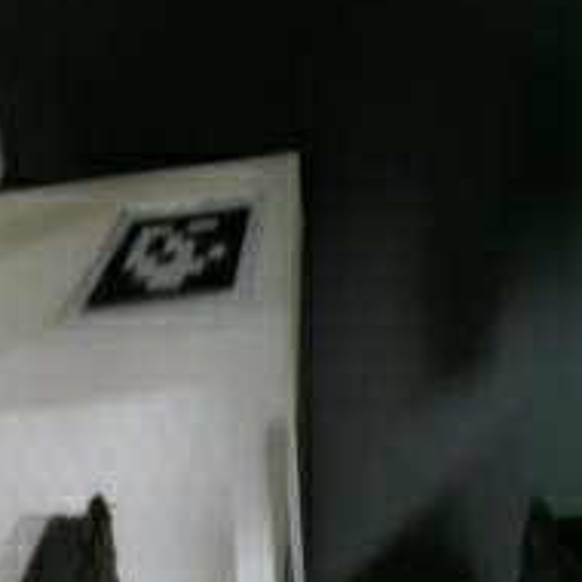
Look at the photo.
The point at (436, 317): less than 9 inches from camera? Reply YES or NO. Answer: YES
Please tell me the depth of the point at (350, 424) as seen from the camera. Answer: 4.2 inches
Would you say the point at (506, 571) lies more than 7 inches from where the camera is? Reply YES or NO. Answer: NO
